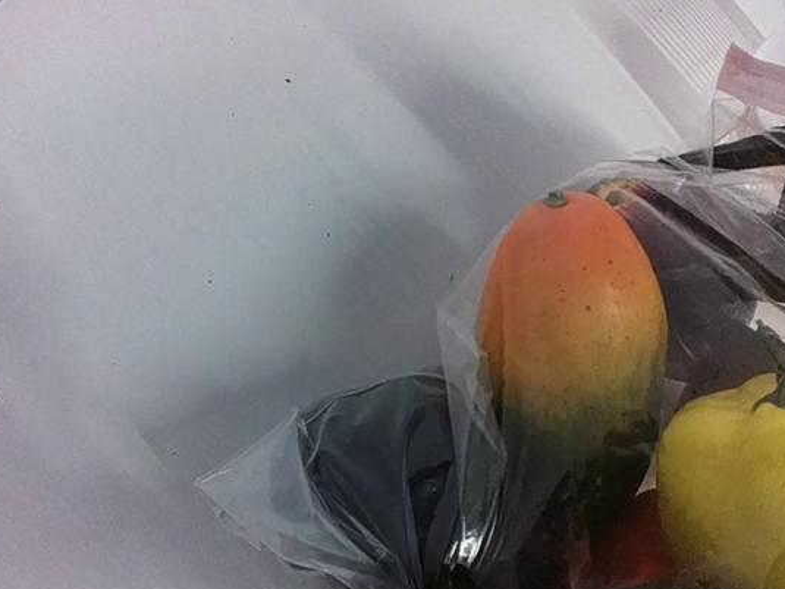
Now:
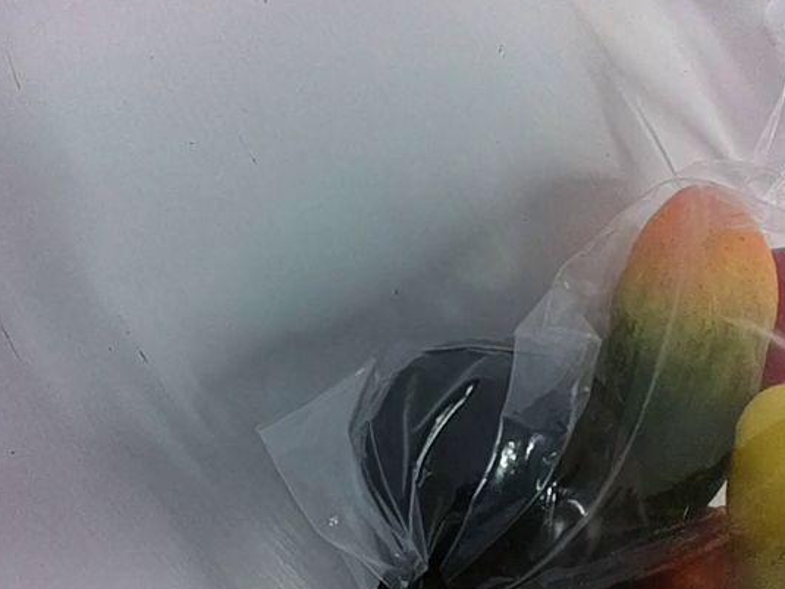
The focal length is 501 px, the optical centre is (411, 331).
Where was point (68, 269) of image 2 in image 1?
[93, 568]
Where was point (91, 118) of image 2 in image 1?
[74, 425]
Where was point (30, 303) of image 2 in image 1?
out of view
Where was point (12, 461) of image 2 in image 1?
out of view
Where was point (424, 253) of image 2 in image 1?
hidden
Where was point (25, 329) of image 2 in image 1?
out of view
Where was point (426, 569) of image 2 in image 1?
on the gripper
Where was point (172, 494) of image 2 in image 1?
out of view
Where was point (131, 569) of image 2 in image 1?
out of view
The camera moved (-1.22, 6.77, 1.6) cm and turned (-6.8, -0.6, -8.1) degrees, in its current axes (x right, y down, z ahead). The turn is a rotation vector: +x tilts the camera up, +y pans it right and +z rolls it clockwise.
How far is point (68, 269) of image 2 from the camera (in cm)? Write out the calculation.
In image 1: (93, 568)
Lens distortion: too large to triangulate
Estimated depth: about 12.8 cm
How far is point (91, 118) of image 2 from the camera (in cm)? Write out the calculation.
In image 1: (74, 425)
Lens distortion: too large to triangulate
Estimated depth: about 12.9 cm
